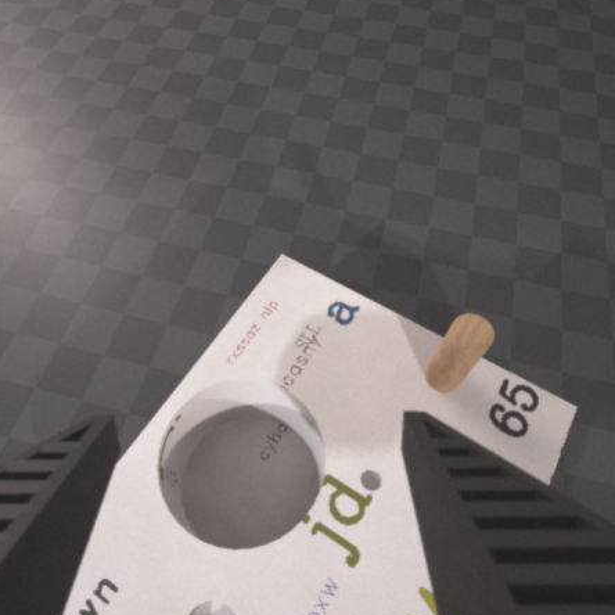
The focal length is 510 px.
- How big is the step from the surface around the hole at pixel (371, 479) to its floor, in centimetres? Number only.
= 0.4
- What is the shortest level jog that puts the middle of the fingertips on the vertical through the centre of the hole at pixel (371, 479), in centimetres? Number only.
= 3.2
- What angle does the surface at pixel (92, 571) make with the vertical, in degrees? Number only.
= 90
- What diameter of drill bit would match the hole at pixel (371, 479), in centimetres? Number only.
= 0.7
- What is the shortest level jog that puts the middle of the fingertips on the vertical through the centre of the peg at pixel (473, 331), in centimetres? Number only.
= 6.7
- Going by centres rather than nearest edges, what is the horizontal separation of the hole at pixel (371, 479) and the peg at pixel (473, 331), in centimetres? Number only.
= 4.3
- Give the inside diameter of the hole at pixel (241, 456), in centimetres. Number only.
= 5.2
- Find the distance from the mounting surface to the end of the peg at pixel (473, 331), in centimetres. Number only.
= 3.3
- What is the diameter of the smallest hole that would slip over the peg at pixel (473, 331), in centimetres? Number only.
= 1.2
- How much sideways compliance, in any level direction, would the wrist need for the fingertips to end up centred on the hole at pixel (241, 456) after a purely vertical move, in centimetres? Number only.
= 0.9
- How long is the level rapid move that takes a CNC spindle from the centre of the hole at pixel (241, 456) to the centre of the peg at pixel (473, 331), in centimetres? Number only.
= 7.1
